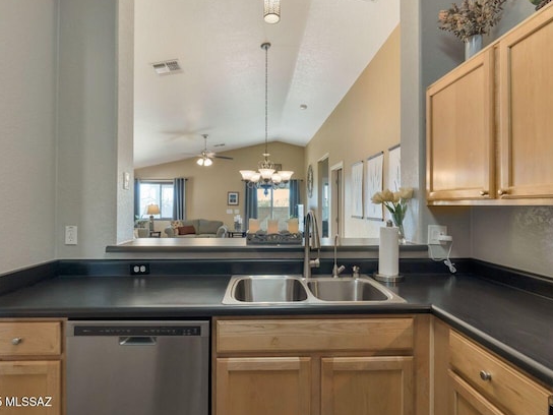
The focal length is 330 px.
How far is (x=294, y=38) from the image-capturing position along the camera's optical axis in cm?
359

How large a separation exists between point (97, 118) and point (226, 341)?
1457mm

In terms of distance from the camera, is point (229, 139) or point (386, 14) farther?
point (229, 139)

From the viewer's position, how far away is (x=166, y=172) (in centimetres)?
1035

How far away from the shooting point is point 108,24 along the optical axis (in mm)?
1912

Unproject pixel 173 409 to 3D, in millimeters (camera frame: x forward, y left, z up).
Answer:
(1337, 413, -812)

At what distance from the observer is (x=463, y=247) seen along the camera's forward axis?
6.34ft

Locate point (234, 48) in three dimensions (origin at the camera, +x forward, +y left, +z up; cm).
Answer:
(366, 47, 179)

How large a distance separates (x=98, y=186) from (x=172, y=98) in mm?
3330

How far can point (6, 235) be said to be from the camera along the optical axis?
1.55 metres

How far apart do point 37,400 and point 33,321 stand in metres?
0.32

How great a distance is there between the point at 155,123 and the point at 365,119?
3.84 meters

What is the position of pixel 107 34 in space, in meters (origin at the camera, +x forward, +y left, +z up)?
(1.91, 0.98, 1.00)

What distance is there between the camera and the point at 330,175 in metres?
6.50

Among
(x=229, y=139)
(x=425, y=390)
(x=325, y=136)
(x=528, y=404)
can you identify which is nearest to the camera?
(x=528, y=404)

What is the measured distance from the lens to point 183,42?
330cm

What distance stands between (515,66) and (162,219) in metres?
10.4

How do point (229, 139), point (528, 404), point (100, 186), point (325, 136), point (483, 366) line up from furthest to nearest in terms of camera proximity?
point (229, 139), point (325, 136), point (100, 186), point (483, 366), point (528, 404)

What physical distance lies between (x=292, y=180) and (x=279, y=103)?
14.5 ft

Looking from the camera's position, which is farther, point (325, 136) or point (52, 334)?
point (325, 136)

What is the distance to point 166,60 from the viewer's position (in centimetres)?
364

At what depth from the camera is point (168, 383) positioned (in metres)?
1.34

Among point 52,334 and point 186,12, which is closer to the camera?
point 52,334
